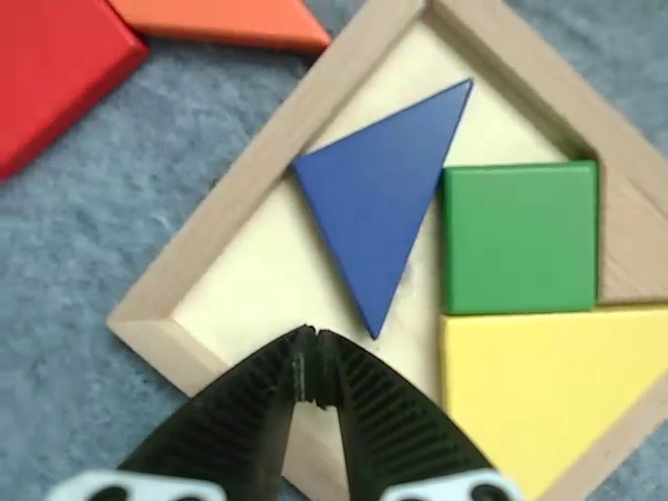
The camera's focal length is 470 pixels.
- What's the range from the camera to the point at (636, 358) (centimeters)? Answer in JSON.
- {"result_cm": 11.4}
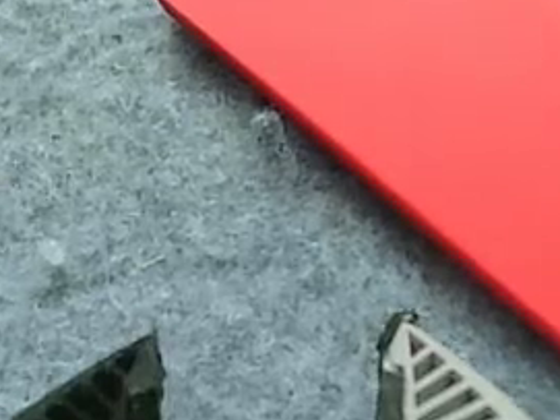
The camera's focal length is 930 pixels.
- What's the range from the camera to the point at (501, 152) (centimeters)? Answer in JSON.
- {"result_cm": 14.8}
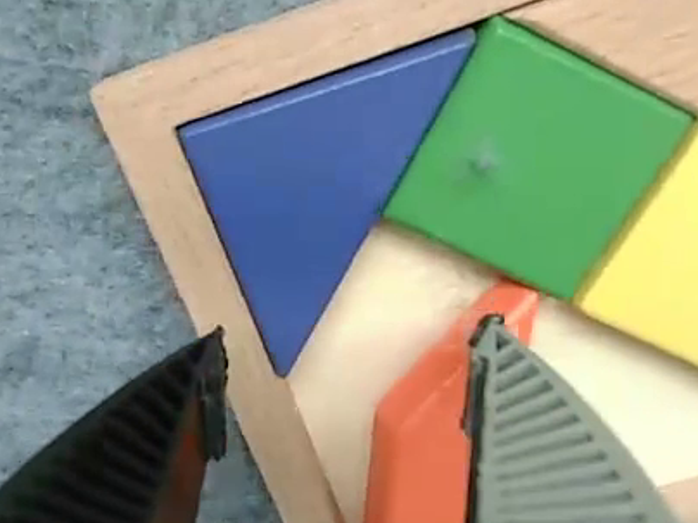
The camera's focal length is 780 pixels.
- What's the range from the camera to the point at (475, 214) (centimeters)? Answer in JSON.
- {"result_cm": 12.6}
